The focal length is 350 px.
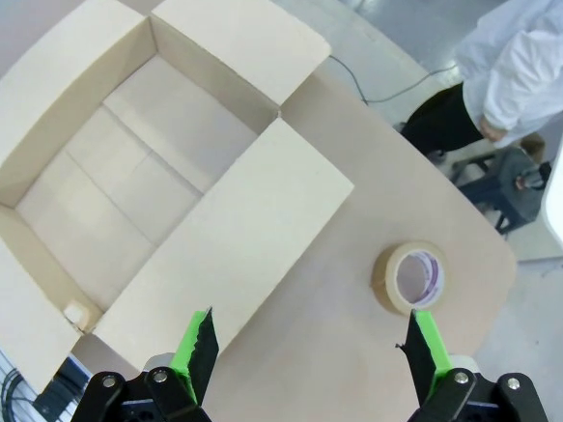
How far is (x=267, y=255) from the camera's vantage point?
0.393 metres

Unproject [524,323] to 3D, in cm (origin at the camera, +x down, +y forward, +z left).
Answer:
(59.5, 148.5, -130.3)

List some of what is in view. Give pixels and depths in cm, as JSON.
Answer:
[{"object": "box", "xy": [243, 230], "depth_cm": 39.1}, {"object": "brown tape roll", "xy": [408, 278], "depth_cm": 50.6}, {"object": "white coat", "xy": [532, 46], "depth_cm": 53.9}, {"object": "small whitish scrap", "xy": [74, 315], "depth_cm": 33.5}]

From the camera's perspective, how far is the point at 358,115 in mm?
545

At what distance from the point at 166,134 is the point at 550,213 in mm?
774

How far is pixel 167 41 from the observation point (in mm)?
457

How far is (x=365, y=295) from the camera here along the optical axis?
493 mm

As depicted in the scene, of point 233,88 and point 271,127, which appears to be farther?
point 233,88

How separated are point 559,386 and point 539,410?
2.389 metres

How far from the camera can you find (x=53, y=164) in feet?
1.513

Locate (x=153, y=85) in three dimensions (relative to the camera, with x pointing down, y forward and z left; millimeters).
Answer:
(-199, 506, 204)

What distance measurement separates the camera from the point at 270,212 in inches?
15.74

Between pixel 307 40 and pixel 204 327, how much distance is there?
0.410 meters

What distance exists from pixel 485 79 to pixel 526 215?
2.244ft

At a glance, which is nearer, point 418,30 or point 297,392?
point 297,392

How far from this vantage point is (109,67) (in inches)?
17.27

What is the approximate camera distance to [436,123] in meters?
1.119

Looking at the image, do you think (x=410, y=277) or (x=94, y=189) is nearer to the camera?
(x=94, y=189)
